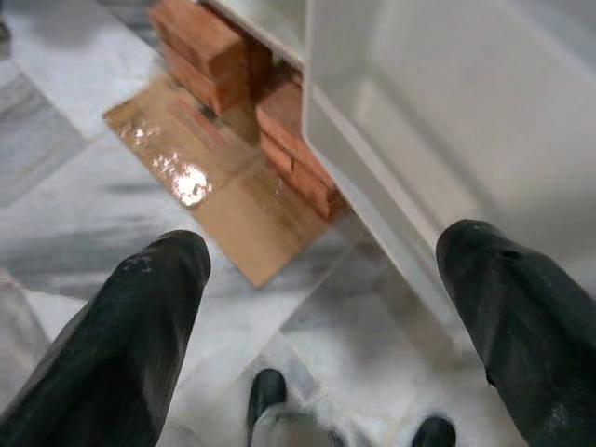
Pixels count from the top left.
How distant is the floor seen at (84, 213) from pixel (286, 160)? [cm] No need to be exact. ~44 centimeters
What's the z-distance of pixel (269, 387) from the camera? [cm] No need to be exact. ~64 centimeters
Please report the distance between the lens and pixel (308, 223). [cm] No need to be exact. ~79 centimeters
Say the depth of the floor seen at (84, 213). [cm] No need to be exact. ~80 centimeters
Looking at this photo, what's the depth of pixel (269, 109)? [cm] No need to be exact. ~67 centimeters
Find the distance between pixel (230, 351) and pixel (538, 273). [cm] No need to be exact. ~68 centimeters
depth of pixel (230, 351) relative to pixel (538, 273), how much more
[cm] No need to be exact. ~62 centimeters
